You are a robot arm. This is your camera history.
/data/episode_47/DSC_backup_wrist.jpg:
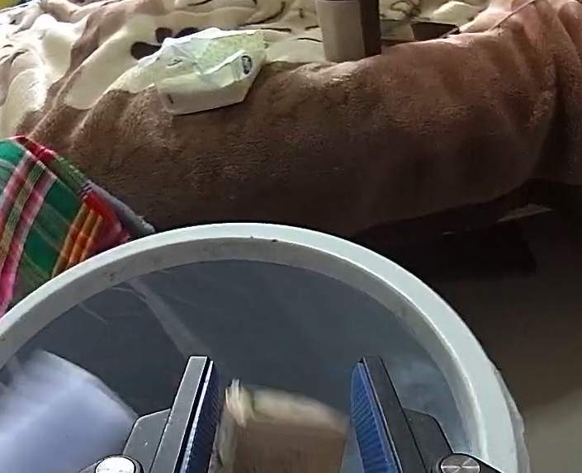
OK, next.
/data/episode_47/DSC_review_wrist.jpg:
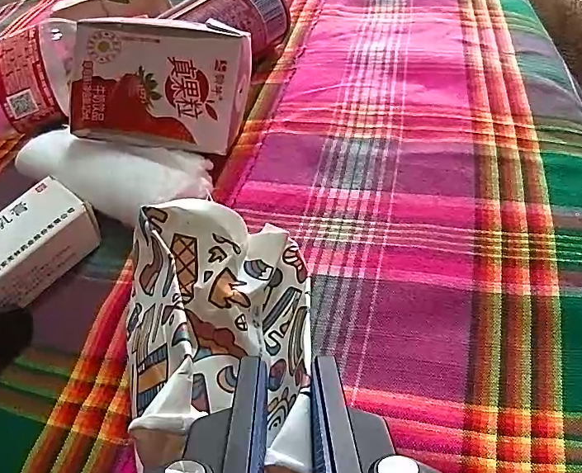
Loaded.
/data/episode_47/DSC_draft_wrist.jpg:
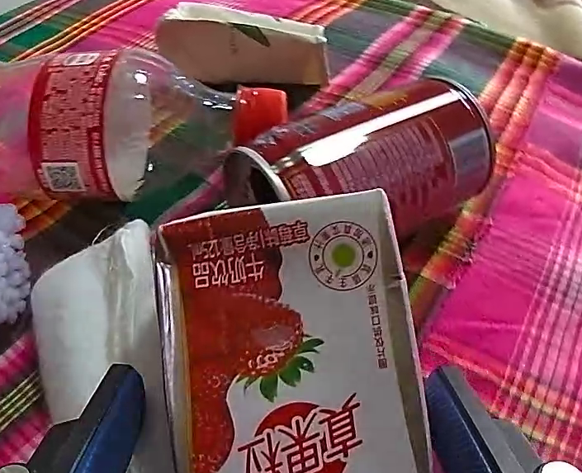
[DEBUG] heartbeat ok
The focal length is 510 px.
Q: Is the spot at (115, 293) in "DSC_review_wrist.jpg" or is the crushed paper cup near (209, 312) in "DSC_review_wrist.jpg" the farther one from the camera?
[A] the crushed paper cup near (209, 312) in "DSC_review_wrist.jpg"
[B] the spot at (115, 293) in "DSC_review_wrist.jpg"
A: [B]
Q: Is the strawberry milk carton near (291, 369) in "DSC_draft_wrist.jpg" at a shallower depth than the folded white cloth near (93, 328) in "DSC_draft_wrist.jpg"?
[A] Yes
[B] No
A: [A]
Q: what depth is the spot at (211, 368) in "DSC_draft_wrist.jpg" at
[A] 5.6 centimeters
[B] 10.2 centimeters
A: [B]
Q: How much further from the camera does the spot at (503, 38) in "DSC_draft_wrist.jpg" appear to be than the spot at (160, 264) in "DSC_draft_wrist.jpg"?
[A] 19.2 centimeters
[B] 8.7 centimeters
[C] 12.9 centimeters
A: [A]
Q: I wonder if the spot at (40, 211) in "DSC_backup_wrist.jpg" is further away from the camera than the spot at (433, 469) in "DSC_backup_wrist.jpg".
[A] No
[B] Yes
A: [B]
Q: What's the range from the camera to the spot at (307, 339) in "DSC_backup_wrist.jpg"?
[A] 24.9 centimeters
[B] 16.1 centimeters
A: [A]
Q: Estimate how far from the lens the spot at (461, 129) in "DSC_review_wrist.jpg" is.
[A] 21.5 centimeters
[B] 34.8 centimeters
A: [A]
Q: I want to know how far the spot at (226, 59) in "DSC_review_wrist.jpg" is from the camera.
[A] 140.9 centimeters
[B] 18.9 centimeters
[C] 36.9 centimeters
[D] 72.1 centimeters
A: [B]
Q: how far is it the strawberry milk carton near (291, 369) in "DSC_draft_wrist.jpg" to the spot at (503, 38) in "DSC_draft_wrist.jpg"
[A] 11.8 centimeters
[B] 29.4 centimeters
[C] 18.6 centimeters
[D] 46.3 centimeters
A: [B]
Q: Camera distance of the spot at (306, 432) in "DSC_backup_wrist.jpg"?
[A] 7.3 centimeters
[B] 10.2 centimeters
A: [B]
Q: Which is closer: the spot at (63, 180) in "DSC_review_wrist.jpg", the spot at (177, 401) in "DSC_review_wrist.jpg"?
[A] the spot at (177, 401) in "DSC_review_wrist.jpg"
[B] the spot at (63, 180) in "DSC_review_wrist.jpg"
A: [A]
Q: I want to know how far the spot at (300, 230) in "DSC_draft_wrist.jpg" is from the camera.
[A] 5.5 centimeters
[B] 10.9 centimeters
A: [B]
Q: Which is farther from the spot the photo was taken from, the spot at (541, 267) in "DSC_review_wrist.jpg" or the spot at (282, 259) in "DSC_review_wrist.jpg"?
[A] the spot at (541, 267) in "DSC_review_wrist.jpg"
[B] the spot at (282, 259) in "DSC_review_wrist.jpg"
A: [A]
